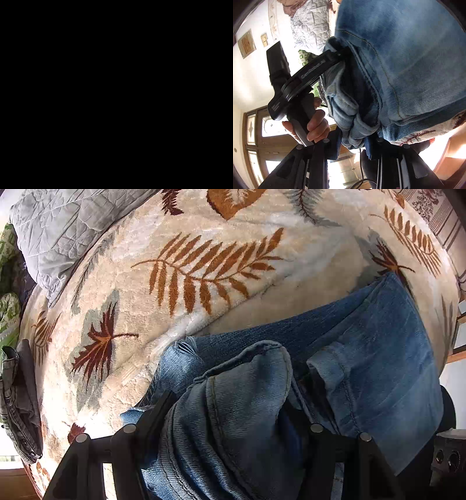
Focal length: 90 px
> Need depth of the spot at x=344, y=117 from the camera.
It's 10.0 centimetres away.
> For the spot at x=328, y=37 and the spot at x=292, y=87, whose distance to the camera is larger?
It's the spot at x=328, y=37.
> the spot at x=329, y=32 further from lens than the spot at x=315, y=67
yes
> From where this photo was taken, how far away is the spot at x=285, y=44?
It's about 63.7 centimetres away.
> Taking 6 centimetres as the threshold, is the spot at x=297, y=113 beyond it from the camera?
yes
